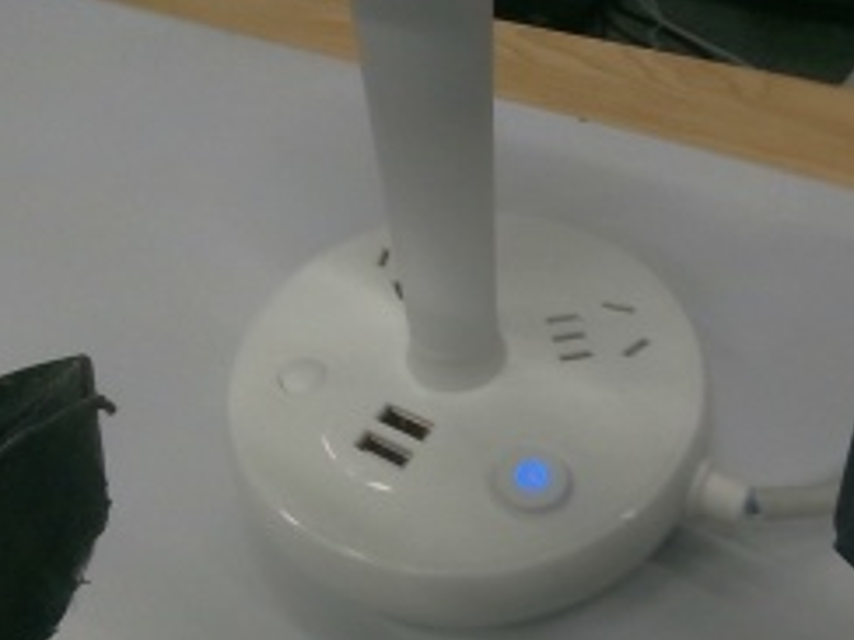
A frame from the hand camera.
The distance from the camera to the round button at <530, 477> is 0.16m.
